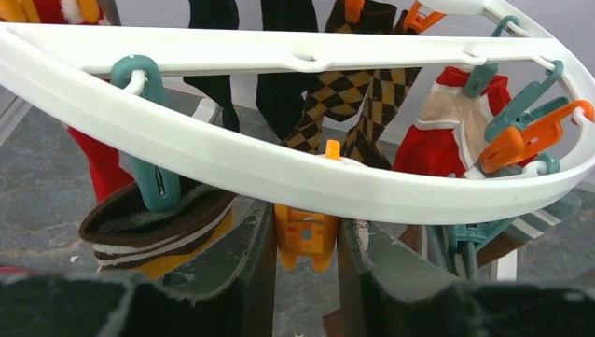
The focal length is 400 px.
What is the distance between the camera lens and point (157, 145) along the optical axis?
0.103 m

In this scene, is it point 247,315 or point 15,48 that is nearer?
point 247,315

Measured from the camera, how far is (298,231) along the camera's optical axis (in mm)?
135

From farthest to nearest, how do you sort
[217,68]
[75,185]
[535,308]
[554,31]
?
1. [75,185]
2. [554,31]
3. [217,68]
4. [535,308]

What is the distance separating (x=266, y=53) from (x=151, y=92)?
1.73 inches

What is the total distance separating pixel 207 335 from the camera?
5.1 cm

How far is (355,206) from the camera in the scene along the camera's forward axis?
112 millimetres

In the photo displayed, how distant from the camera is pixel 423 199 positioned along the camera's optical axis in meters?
0.116

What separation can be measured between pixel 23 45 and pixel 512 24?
0.271 m

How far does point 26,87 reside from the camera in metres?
0.106

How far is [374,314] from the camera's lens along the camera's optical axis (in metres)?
0.064

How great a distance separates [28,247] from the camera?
55.0cm

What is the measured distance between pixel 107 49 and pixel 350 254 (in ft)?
0.299

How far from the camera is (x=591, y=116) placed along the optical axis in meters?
0.200

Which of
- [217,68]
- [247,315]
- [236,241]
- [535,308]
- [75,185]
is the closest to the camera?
[535,308]

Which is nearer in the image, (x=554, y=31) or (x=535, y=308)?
(x=535, y=308)

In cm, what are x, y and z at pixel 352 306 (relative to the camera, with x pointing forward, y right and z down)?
(9.5, 1.3, 3.2)

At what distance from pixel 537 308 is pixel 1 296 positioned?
0.043 meters

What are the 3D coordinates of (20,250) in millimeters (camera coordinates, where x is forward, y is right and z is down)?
(548, -365, 108)

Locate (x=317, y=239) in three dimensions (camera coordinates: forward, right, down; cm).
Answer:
(13.6, 0.7, 2.4)

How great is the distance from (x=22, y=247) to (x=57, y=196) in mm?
80

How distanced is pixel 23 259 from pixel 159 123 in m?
0.561

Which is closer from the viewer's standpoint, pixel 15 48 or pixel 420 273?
pixel 420 273
